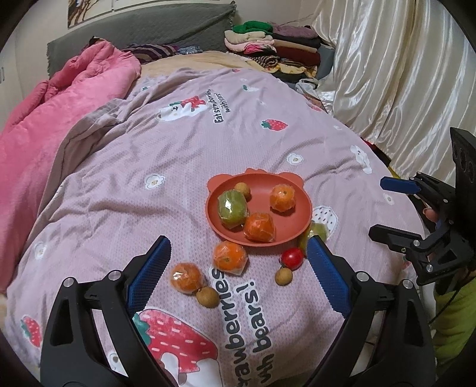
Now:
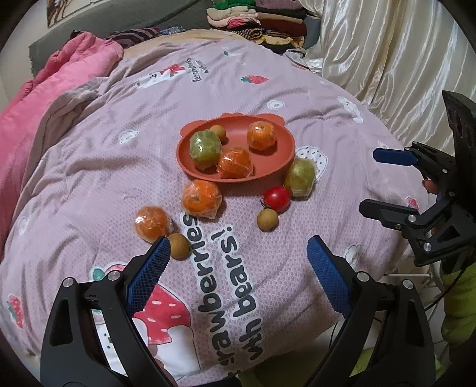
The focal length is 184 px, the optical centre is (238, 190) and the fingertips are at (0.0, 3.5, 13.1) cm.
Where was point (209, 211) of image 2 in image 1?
[237, 269]
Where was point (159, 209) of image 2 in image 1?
[194, 266]
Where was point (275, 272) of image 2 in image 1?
[287, 319]
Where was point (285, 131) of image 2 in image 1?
[304, 194]
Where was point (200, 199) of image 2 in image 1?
[230, 260]
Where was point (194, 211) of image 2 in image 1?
[223, 269]
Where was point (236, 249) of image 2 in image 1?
[257, 300]
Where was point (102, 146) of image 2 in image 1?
[127, 188]
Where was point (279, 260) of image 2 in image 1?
[290, 310]
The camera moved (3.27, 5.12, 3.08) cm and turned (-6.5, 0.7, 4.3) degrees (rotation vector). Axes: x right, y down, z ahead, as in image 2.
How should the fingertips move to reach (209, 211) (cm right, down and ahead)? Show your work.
Match in image 1: (237, 269)
Lens distortion: too large to triangulate
Estimated depth ~ 18.8 cm
Right of the camera = (x - centre x) * depth / focal length = (209 - 238) * 18.8 / 184 = -3.0 cm
Down from the camera = (y - centre y) * depth / focal length = (211 - 190) * 18.8 / 184 = 2.1 cm
Offset = (right, down, depth) - fingertips = (-3.0, 2.1, 18.8) - (0.0, 3.5, 13.1) = (-3.0, -1.4, 5.7) cm
Between the fingers? no
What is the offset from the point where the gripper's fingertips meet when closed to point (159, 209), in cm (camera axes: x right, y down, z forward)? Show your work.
Match in image 1: (194, 266)
Lens distortion: small
Without the rotation = (194, 266) rotated by (6.5, -0.7, -4.3) degrees = (198, 246)
Shift in x = 198 - 159 = 39 px
Pixels from centre = 198 - 238 = -40 px
Depth = (focal length * move right - pixels from centre * move ahead) / shift = (184 * 3.27 - (-40) * 3.08) / 39 = (601.68 - (-123.2)) / 39 = 724.88 / 39 = 18.6 cm
Right of the camera ~ -8.5 cm
Down from the camera ~ 2.0 cm
Offset = (right, down, depth) - fingertips = (-8.5, 2.0, 18.6) - (0.0, 3.5, 13.1) = (-8.5, -1.5, 5.5) cm
Between the fingers? no
